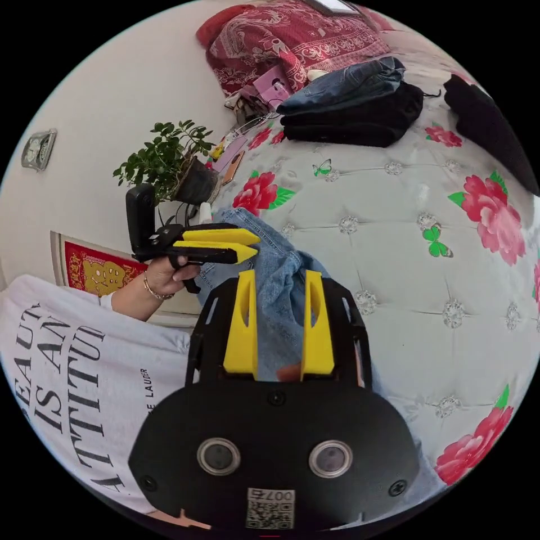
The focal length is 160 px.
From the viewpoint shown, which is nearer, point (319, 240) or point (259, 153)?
point (319, 240)

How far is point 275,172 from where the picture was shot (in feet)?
1.60

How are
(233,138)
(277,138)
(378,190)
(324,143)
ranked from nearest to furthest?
(378,190) < (324,143) < (277,138) < (233,138)

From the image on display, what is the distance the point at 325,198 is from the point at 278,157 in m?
0.33

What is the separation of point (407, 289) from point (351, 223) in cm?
16.2

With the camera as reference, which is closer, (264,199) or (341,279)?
(341,279)

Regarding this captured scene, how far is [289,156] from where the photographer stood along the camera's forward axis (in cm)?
45.9

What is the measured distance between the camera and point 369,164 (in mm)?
265

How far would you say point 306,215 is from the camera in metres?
0.36

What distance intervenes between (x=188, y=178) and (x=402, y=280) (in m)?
0.91

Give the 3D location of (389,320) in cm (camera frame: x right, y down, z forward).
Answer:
(18.7, 7.0, 19.6)

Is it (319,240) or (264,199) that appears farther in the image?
(264,199)

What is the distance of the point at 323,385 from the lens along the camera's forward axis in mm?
47

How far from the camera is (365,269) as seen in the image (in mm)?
242

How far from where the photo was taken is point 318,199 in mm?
343

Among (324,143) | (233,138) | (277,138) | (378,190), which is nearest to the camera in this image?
(378,190)

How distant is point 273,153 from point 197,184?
1.421 feet

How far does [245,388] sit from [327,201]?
0.38m

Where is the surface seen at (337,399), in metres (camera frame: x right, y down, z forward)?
(0.024, 0.043, 0.042)

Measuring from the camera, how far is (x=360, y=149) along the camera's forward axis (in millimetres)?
282

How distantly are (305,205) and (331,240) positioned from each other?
0.422ft

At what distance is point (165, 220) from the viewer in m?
1.19

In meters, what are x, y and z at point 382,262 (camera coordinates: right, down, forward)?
(0.191, -0.021, 0.224)
